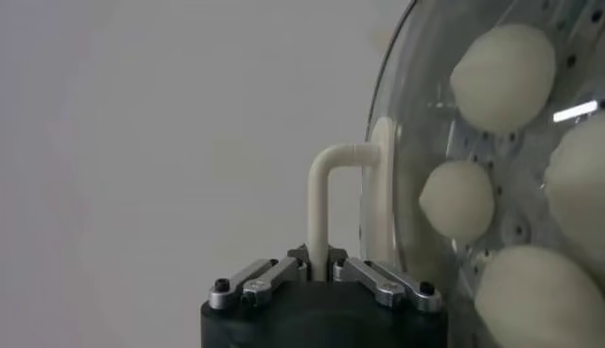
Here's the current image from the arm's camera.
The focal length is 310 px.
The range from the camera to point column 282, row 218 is 53.6cm.
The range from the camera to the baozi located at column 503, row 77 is 19.5cm.
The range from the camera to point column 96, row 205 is 53.4cm.
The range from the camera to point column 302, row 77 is 56.7cm.
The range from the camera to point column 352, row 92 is 56.5cm.
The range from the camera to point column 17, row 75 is 56.1cm.
